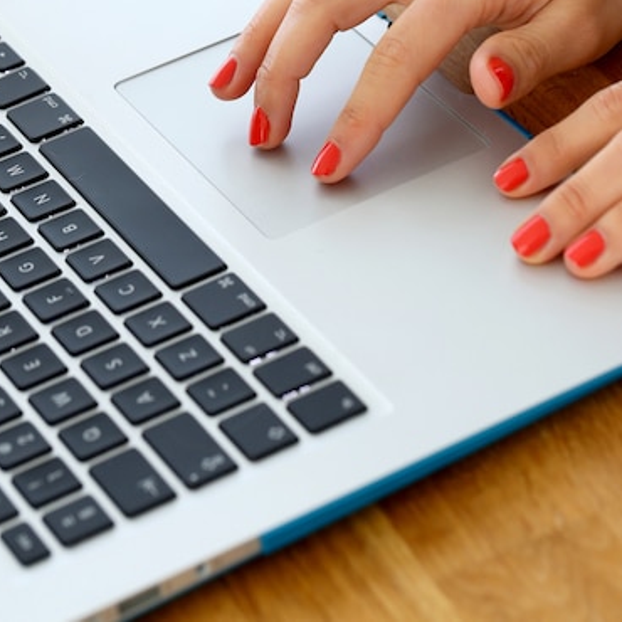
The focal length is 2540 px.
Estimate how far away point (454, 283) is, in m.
0.763
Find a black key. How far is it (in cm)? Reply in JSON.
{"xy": [131, 207], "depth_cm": 79.6}
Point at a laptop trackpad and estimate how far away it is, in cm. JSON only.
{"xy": [289, 163], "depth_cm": 81.7}
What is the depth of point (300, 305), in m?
0.759
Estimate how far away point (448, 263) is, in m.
0.771
